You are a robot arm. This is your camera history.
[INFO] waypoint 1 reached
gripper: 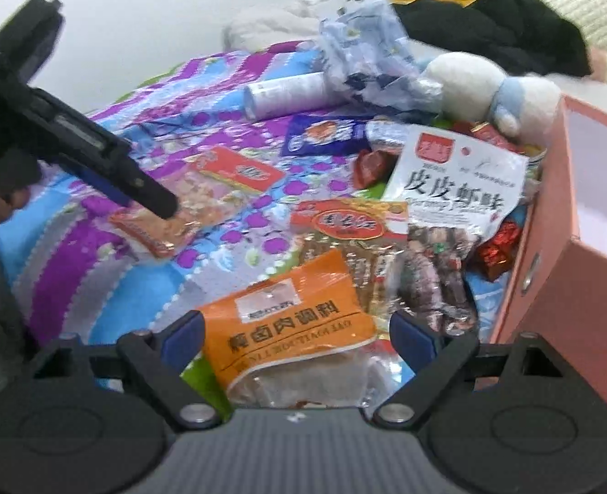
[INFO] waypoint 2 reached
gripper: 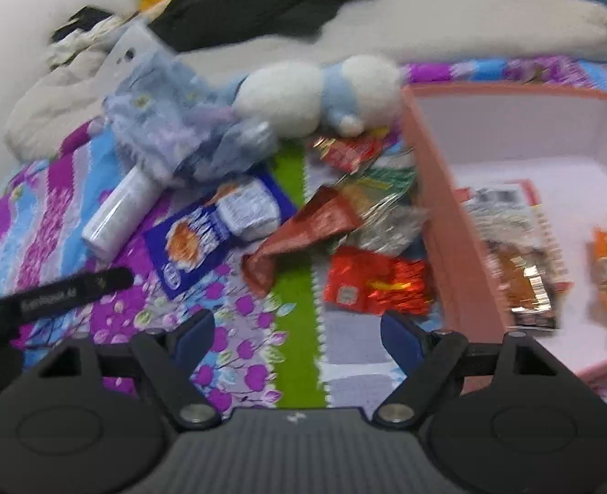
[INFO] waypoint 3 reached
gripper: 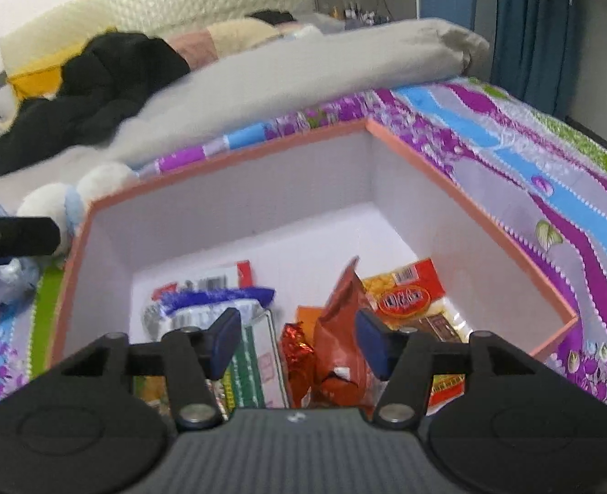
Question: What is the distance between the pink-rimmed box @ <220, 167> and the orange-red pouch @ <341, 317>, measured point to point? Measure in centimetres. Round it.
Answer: ~21 cm.

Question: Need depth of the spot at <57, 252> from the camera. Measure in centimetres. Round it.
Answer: ~41 cm.

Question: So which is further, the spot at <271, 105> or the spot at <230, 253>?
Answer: The spot at <271, 105>.

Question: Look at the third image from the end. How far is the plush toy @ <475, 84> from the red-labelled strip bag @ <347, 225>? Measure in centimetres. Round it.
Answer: ~30 cm.

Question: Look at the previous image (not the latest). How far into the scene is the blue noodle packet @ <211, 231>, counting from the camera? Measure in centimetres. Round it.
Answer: ~37 cm.

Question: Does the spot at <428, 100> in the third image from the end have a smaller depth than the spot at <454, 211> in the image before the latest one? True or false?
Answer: False.

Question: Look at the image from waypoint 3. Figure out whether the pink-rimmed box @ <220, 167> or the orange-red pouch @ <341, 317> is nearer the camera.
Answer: The orange-red pouch.

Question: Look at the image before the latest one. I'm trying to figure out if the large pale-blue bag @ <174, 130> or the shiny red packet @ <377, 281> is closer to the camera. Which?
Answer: The shiny red packet.

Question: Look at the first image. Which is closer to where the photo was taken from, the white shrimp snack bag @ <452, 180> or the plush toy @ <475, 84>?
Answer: The white shrimp snack bag.

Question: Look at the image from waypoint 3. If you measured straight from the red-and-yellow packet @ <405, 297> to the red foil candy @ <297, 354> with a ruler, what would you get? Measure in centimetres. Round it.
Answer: ~13 cm.

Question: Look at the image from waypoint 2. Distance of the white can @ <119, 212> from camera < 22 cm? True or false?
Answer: False.

